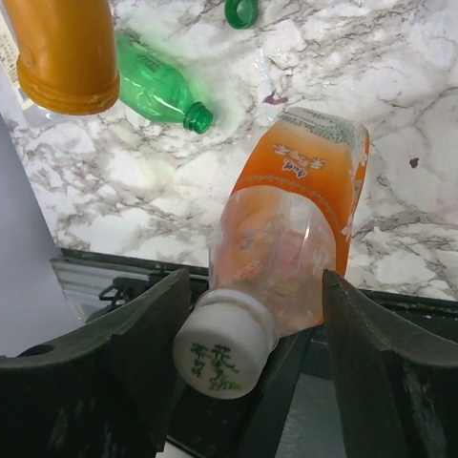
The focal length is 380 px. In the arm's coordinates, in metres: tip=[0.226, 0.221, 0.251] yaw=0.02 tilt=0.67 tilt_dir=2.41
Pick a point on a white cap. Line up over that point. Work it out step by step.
White cap: pixel (221, 347)
Spot straight below the gripper: (255, 280)
Error right in the picture: about 0.012 m (measured in the arm's xy plane; from this camera angle, the point appears left of the landing spot)
Error up in the picture: about 0.002 m
Picture right, in the arm's axes = (cos(yaw), sin(yaw)) = (cos(0.02), sin(0.02)) = (1.000, 0.020)
Picture up, in the arm's axes = (-sin(yaw), cos(yaw)) = (-0.020, 1.000)
Move = error right * picture right + error up * picture up = 0.012 * (1.000, 0.020) + 0.002 * (-0.020, 1.000) = (0.012, 0.002) m
Target = tip + move = (0.226, 0.221) + (0.012, 0.002) = (0.238, 0.223) m
Length of the move = sqrt(0.012^2 + 0.002^2) = 0.012 m
Lined up already (within 0.02 m)? 0.012 < 0.02, so yes
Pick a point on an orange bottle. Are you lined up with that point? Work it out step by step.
Orange bottle: pixel (67, 62)
Spot straight below the gripper: (255, 280)
Error right in the picture: about -0.005 m
Error up in the picture: about 0.080 m
Picture right, in the arm's axes = (cos(yaw), sin(yaw)) = (cos(0.02), sin(0.02)) = (1.000, 0.020)
Picture up, in the arm's axes = (-sin(yaw), cos(yaw)) = (-0.020, 1.000)
Move = error right * picture right + error up * picture up = -0.005 * (1.000, 0.020) + 0.080 * (-0.020, 1.000) = (-0.007, 0.080) m
Target = tip + move = (0.226, 0.221) + (-0.007, 0.080) = (0.219, 0.301) m
Length of the move = sqrt((-0.007)^2 + 0.080^2) = 0.080 m
Lined up (within 0.02 m)? 0.080 >= 0.02, so no
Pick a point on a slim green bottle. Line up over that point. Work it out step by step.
Slim green bottle: pixel (156, 91)
Spot straight below the gripper: (255, 280)
Error right in the picture: about -0.231 m
Error up in the picture: about 0.054 m
Picture right, in the arm's axes = (cos(yaw), sin(yaw)) = (cos(0.02), sin(0.02)) = (1.000, 0.020)
Picture up, in the arm's axes = (-sin(yaw), cos(yaw)) = (-0.020, 1.000)
Move = error right * picture right + error up * picture up = -0.231 * (1.000, 0.020) + 0.054 * (-0.020, 1.000) = (-0.232, 0.049) m
Target = tip + move = (0.226, 0.221) + (-0.232, 0.049) = (-0.006, 0.270) m
Length of the move = sqrt((-0.232)^2 + 0.049^2) = 0.237 m
Lined up already (within 0.02 m)? 0.237 >= 0.02, so no
